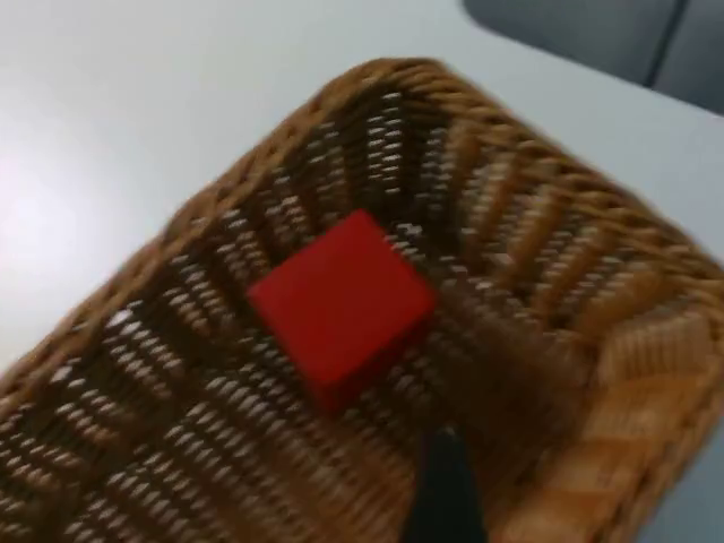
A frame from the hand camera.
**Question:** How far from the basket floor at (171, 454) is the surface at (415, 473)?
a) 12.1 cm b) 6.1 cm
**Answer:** a

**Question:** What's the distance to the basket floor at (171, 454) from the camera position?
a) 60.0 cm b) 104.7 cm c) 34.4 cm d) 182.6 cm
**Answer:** c

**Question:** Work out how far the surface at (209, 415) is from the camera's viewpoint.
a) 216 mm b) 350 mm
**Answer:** b

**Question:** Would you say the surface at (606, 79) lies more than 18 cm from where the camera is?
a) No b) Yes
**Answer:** b

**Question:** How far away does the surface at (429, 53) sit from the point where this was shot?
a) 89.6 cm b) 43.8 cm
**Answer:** b

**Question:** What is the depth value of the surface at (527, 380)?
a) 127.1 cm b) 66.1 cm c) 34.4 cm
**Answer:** c

